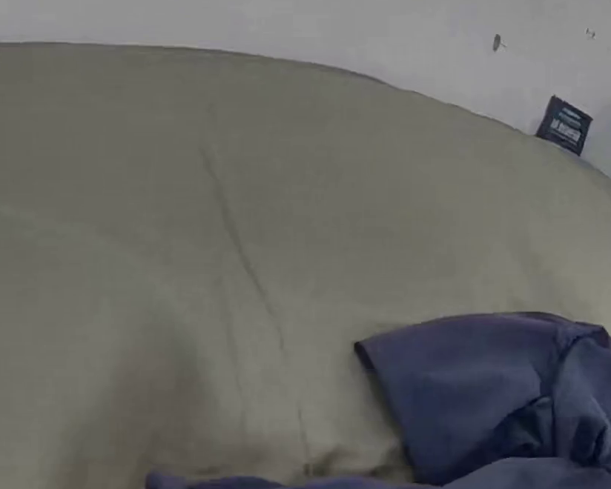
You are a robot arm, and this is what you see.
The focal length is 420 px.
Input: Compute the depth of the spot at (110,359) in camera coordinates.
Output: Its depth is about 214 mm.
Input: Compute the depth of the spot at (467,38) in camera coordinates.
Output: Its depth is about 924 mm.
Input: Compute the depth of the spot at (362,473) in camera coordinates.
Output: Its depth is about 213 mm.
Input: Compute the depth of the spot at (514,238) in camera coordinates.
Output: Its depth is about 489 mm.
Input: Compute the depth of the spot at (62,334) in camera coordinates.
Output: Its depth is about 216 mm.
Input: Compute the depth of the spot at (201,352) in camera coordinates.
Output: Its depth is about 238 mm.
